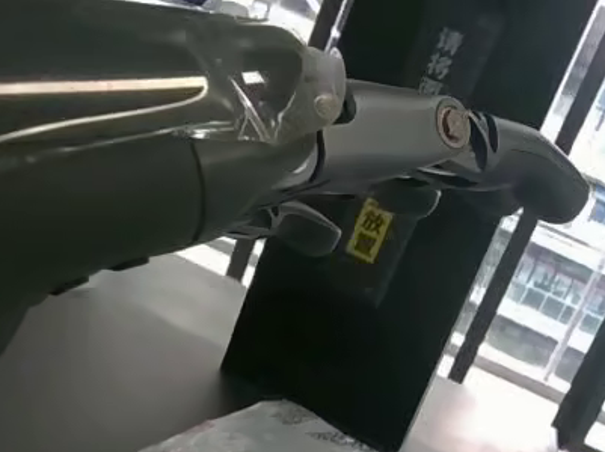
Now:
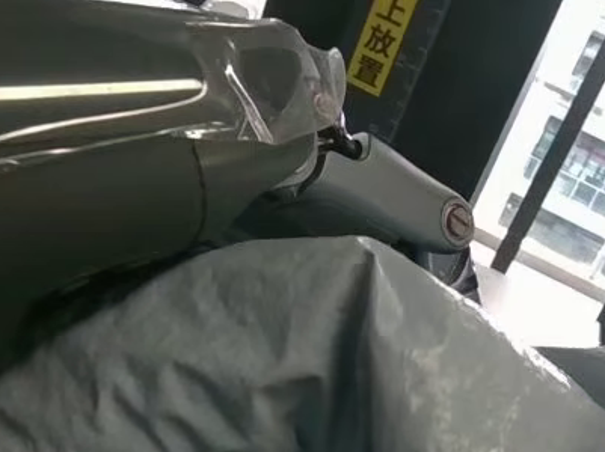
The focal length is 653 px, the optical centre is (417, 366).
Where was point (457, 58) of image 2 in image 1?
[434, 235]
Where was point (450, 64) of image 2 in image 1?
[429, 239]
